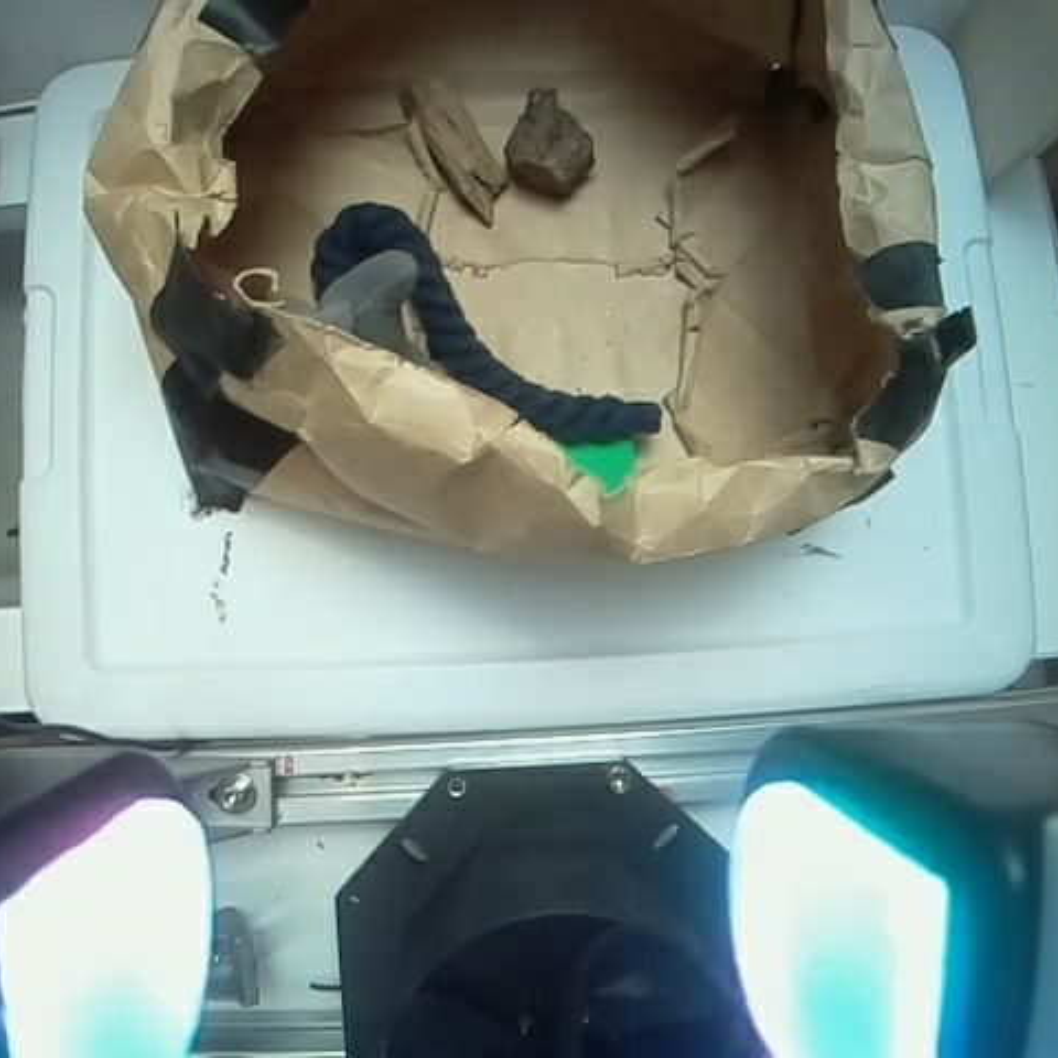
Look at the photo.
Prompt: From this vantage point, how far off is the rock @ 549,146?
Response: 28.3 centimeters

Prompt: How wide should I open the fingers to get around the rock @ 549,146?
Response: 3.5 centimeters

